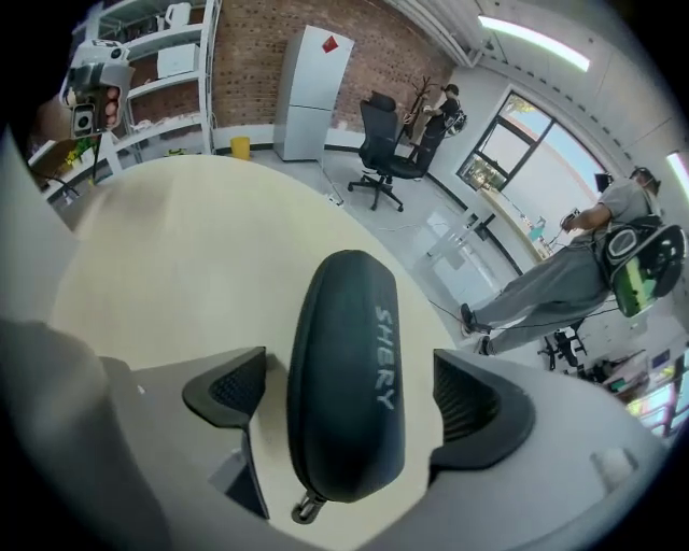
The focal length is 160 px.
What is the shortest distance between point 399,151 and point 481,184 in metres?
1.869

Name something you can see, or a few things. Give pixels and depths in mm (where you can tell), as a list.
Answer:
- standing person [560,281]
- black office chair [389,152]: 1340 mm
- white cabinet [313,92]
- case [345,356]

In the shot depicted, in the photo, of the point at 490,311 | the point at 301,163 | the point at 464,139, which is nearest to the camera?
the point at 490,311

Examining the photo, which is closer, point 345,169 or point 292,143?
point 292,143

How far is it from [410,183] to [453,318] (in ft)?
7.580

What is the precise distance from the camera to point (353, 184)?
1.650m

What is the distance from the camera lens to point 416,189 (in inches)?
94.16

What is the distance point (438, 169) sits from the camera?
300.4 centimetres

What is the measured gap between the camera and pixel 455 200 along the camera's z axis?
2.906m

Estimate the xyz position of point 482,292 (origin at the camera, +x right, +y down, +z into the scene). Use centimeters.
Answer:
(153.7, 24.5, 150.6)

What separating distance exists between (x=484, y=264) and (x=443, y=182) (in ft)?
7.341

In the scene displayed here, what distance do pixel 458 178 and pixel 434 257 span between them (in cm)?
266.7

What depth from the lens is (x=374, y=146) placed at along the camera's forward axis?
127.7cm

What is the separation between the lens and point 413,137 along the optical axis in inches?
103.67

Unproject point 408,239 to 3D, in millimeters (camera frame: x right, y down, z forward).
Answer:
(624, -312, 1555)

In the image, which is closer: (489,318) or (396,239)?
(489,318)

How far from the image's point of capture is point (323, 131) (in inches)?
62.22

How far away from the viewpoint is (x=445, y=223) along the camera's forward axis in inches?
81.17
